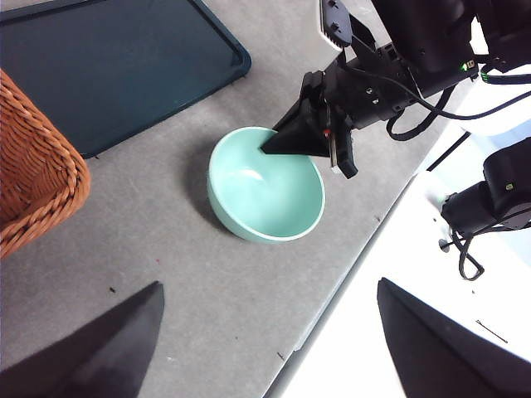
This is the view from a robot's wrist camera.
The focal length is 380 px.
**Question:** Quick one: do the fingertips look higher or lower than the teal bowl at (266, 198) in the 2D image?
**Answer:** Lower

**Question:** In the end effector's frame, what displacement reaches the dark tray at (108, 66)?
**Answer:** 16.8cm left, 6.3cm up and 30.6cm forward

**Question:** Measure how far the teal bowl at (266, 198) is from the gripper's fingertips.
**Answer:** Roughly 28.6cm

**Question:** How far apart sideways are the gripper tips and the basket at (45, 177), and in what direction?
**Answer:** 16.9cm left

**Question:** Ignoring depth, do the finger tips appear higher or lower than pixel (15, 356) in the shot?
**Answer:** Higher

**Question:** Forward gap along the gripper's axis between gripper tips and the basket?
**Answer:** Roughly 16.3cm

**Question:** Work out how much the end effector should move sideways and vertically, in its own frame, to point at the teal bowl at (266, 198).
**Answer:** 0.7cm left and 7.1cm down

